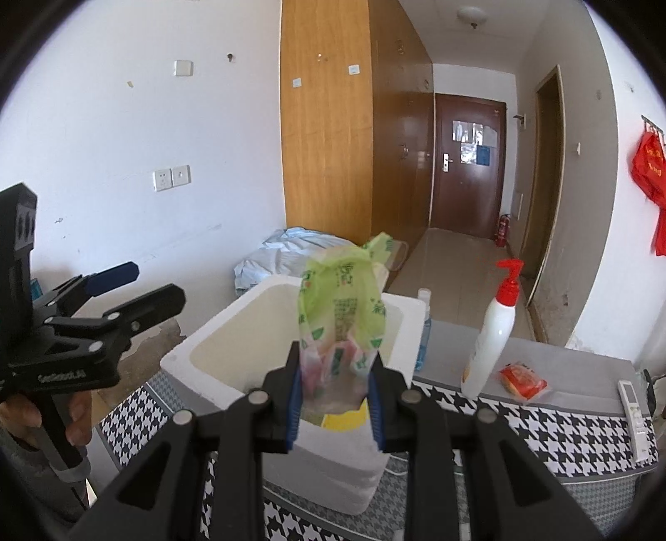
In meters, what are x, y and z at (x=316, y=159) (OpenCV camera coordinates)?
(-0.095, -0.701, 1.325)

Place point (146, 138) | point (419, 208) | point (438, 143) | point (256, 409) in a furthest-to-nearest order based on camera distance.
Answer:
point (438, 143)
point (419, 208)
point (146, 138)
point (256, 409)

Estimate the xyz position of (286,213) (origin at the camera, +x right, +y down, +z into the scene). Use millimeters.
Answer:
(-306, -456, 1600)

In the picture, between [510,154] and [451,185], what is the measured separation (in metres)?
1.04

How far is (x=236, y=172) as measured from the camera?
45.54 inches

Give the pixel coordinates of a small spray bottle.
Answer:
(423, 333)

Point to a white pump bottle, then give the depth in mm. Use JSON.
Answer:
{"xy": [491, 337], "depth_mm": 254}

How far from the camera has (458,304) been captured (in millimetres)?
1820

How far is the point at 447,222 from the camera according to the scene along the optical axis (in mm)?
3403

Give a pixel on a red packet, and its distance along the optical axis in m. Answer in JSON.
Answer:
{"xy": [523, 377], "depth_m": 0.288}

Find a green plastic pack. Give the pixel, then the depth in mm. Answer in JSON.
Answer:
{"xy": [341, 308], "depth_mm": 100}

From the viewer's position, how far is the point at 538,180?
67.67 inches

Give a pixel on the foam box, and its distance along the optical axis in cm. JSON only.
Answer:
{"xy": [183, 358], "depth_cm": 16.8}

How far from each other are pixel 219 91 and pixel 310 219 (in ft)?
3.07

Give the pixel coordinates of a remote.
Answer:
(633, 404)

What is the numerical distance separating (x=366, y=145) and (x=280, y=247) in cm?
74.1

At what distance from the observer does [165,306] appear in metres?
0.12

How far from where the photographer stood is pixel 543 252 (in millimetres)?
1673

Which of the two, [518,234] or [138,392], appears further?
[518,234]

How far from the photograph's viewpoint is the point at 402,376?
9.2 cm

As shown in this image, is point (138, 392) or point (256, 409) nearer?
point (256, 409)

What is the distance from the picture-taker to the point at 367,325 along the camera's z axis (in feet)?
0.33

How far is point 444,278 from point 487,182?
1863 mm
